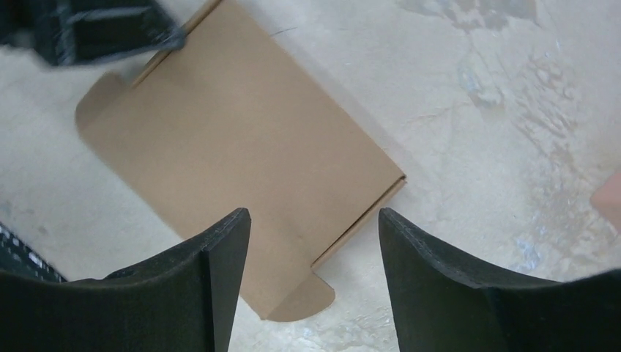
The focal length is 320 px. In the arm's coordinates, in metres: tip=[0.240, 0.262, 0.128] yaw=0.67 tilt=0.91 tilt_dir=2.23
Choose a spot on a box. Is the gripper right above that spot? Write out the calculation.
Box: at (242, 147)
Where the gripper would land: (312, 204)
Gap right in the picture ≈ -0.049 m
Gap up in the picture ≈ 0.039 m
Picture right, in the arm's axes = (cos(yaw), sin(yaw)) = (cos(0.67), sin(0.67)) = (0.784, 0.621)
Picture up, in the arm's axes = (-sin(yaw), cos(yaw)) = (-0.621, 0.784)
Move = gap right * picture right + gap up * picture up = -0.049 * (0.784, 0.621) + 0.039 * (-0.621, 0.784) = (-0.063, 0.000) m
Goal = tip + move = (0.240, 0.262) + (-0.063, 0.000) = (0.177, 0.262) m
Length of the move = sqrt((-0.063)^2 + 0.000^2) = 0.063 m
Lined up (within 0.02 m)? 0.063 >= 0.02, so no
